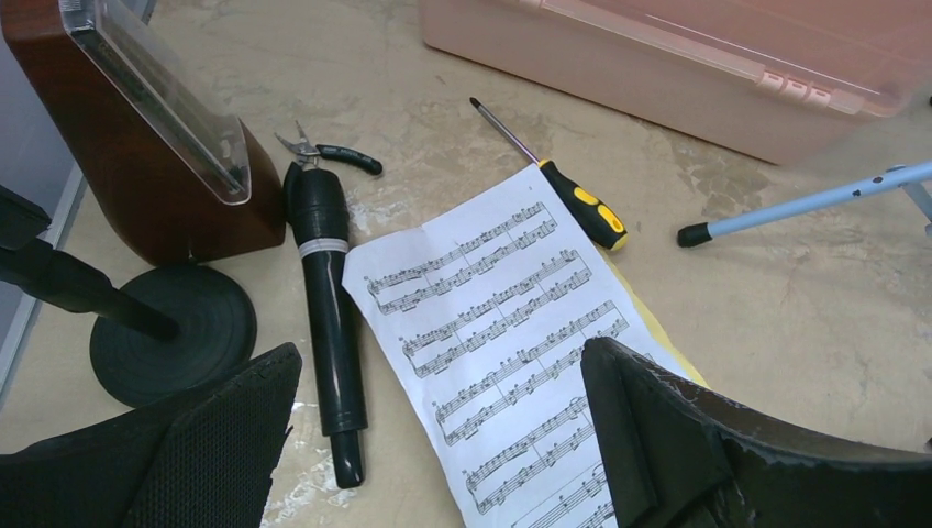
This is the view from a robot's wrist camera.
If the arm carries something sideways from the brown wooden metronome at (x=169, y=154) to the yellow-and-black screwdriver at (x=600, y=222), which direction does it move across the picture, right or left?
=> Right
Would an on-camera flash light the yellow-and-black screwdriver at (x=600, y=222) less strongly than the brown wooden metronome at (x=169, y=154)?
=> Yes
If a laser dot intended for the yellow-and-black screwdriver at (x=600, y=222) fell on the brown wooden metronome at (x=169, y=154), would the dot be off to the right or left of where it should be?
=> Left
If someone denied that the brown wooden metronome at (x=169, y=154) is nearer the camera than the yellow-and-black screwdriver at (x=600, y=222), would they be wrong or right?
=> Wrong
